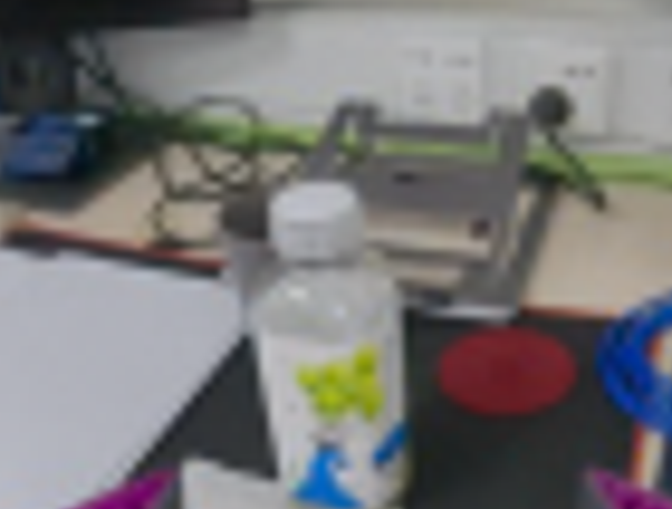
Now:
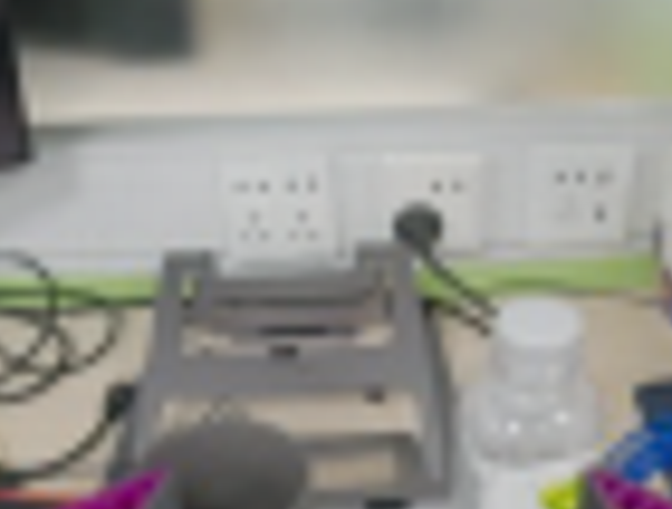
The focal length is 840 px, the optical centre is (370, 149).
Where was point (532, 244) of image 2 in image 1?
[652, 140]
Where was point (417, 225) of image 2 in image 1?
[547, 104]
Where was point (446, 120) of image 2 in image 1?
[586, 21]
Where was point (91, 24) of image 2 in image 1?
out of view
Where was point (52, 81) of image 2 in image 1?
out of view
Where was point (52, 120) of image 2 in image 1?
out of view
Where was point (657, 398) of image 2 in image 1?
out of view
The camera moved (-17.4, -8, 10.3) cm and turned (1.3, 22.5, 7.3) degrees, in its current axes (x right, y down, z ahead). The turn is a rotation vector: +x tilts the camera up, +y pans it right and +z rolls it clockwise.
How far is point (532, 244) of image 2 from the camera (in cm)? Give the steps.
In image 1: (652, 140)
Lens distortion: too large to triangulate
Depth by eye ≈ 65.8 cm
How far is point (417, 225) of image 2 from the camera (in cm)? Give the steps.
In image 1: (547, 104)
Lens distortion: small
Without the rotation = (547, 104) rotated by (-1.3, -22.5, -7.3) degrees = (208, 123)
Parallax in x = 208 − 417 = -209 px
Pixels from centre = 208 − 370 = -162 px
Depth = (focal length × move right − pixels from centre × move ahead) ÷ parallax = (840 × (-17.4) − (-162) × 10.3) ÷ (-209) = (-14616 − (-1668.6)) ÷ (-209) = -12947.4 ÷ (-209) = 61.9 cm
